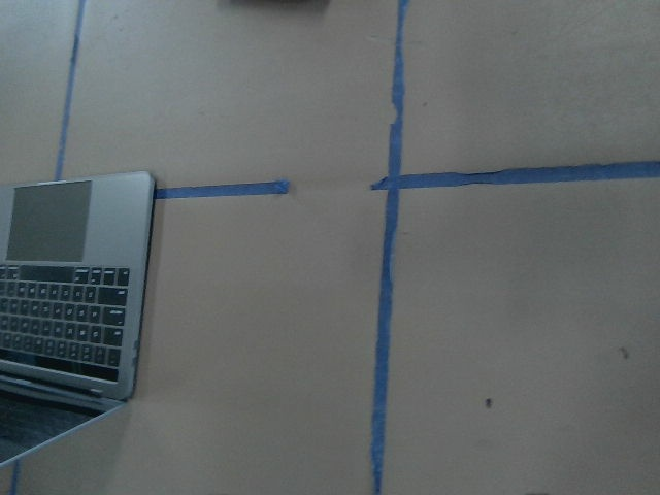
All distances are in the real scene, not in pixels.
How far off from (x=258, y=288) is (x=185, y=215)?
0.354 ft

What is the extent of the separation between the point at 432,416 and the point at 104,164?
404mm

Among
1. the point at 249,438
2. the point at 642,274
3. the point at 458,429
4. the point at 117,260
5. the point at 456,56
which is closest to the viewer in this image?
the point at 642,274

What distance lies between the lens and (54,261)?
1.627 feet

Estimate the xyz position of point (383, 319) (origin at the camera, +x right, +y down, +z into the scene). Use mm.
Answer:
(36, 51, 334)

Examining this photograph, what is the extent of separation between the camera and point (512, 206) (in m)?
0.31

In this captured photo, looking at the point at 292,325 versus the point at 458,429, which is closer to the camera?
the point at 458,429

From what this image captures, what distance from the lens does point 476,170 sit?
1.049 feet

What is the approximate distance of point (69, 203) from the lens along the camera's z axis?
498mm

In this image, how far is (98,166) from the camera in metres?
0.50

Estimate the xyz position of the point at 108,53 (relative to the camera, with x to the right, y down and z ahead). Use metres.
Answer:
(-0.243, -0.211, 0.520)

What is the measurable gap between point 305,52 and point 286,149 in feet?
0.28

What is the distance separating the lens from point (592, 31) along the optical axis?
0.983 ft

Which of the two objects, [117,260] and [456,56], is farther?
[117,260]

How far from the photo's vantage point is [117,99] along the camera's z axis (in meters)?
0.50

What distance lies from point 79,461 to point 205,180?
0.29 m

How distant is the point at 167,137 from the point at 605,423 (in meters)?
0.42

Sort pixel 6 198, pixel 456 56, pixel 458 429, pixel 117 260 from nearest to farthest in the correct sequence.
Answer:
1. pixel 458 429
2. pixel 456 56
3. pixel 117 260
4. pixel 6 198

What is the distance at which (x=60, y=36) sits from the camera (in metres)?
0.57

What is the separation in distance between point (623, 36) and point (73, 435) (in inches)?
21.71

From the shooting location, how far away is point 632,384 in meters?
0.26

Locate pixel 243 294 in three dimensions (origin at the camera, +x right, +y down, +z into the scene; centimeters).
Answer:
(-7.1, 4.0, 39.0)

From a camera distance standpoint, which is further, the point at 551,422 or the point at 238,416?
the point at 238,416
